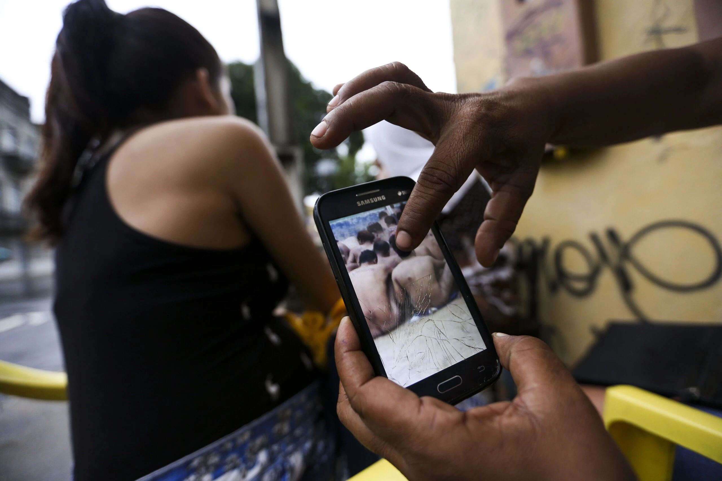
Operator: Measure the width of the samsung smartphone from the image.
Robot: 2.3 inches
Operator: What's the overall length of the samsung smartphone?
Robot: Around 4.8 inches, longest side.
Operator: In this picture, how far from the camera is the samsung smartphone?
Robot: The samsung smartphone sits about 8.5 inches away.
